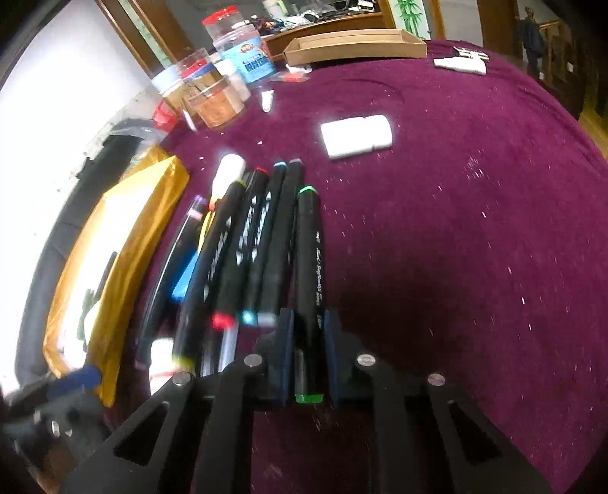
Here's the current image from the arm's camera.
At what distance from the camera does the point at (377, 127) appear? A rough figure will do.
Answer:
17 cm.
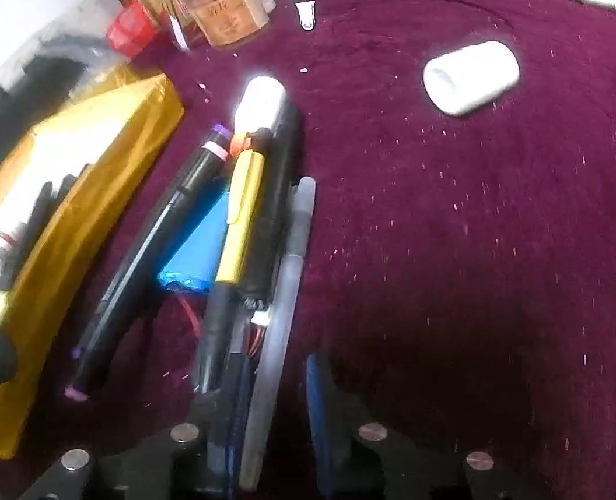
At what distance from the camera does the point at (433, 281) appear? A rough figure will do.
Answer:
13 cm.
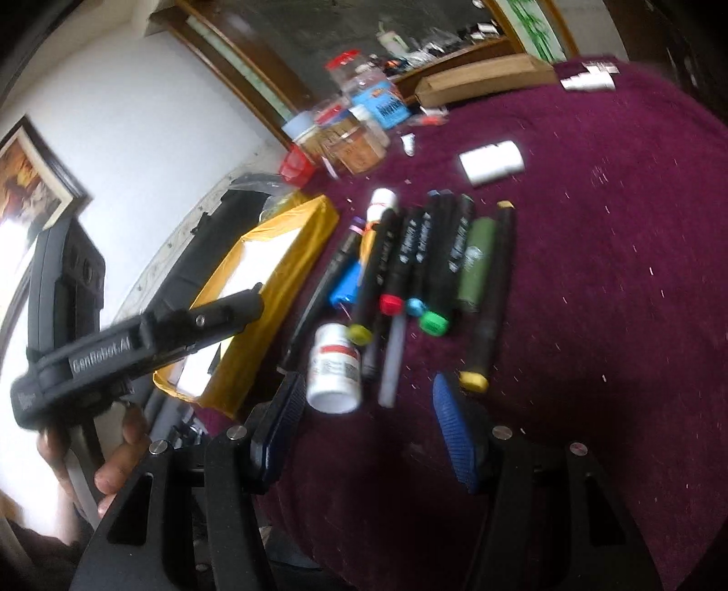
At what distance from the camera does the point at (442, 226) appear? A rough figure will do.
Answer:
21 cm.
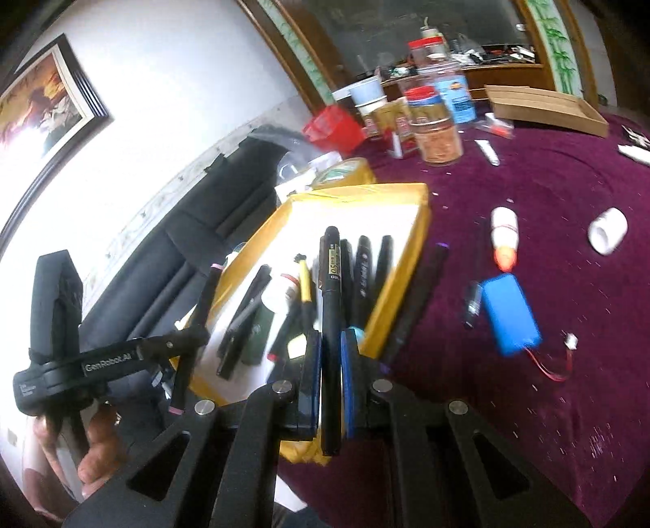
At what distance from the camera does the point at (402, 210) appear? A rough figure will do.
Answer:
32 cm.
